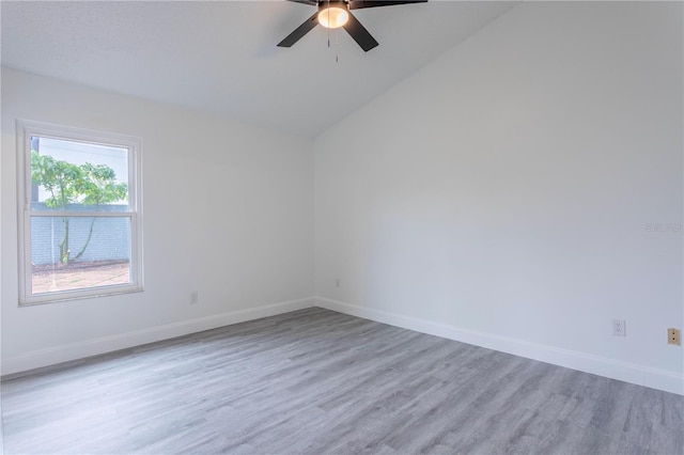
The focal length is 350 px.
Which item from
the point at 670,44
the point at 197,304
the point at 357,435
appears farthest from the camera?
the point at 197,304

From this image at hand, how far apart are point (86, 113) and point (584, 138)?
4.32 m

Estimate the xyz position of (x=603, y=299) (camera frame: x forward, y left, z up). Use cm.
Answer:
(275, -208, -57)

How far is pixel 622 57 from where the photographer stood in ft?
8.71

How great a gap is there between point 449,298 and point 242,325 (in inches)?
94.5

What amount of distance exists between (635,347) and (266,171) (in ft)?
13.3

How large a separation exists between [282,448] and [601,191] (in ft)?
9.68

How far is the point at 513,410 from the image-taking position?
2.24m

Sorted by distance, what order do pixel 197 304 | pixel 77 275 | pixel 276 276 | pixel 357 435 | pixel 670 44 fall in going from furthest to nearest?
pixel 276 276
pixel 197 304
pixel 77 275
pixel 670 44
pixel 357 435

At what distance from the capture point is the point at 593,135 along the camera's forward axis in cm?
279

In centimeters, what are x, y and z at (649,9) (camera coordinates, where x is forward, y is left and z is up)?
(255, -227, 161)

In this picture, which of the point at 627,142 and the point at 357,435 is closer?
the point at 357,435

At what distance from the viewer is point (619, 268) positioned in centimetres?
269

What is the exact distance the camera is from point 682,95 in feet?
8.02

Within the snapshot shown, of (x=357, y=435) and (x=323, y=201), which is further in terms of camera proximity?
(x=323, y=201)

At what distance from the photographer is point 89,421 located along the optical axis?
2.12 m

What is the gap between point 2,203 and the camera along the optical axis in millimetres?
2740

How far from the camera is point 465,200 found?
3529mm

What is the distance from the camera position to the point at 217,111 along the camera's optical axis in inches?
153

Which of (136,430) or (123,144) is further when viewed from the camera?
(123,144)

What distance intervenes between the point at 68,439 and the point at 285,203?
325cm

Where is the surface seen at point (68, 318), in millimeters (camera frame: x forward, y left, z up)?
(3045, 2407, -806)

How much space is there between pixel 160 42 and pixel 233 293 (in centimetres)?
267
